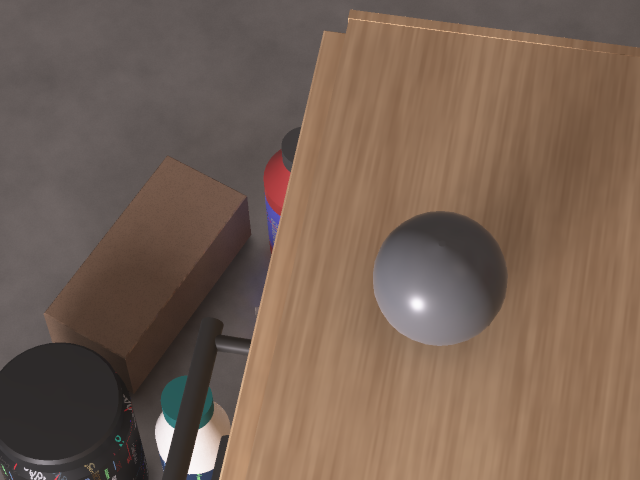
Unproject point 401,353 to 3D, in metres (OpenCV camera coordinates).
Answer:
(0.035, 0.049, 0.803)

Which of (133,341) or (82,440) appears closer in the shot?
(82,440)

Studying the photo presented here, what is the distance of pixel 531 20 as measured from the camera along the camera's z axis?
1390 mm

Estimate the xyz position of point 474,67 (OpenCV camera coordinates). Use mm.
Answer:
(73, -81, 880)

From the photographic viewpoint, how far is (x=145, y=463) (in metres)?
1.184

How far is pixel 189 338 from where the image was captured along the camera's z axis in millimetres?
1259

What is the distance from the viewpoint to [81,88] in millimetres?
1369

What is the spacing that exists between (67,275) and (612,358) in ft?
1.877

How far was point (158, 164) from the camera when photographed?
4.371 feet

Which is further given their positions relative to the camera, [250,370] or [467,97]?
[467,97]

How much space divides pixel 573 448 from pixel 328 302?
124 mm

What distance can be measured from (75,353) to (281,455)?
36.1 cm

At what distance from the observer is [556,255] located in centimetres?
82.6

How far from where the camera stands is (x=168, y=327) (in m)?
1.238

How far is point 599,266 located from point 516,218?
43mm

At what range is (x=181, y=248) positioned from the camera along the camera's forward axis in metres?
1.236

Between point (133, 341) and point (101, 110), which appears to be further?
point (101, 110)
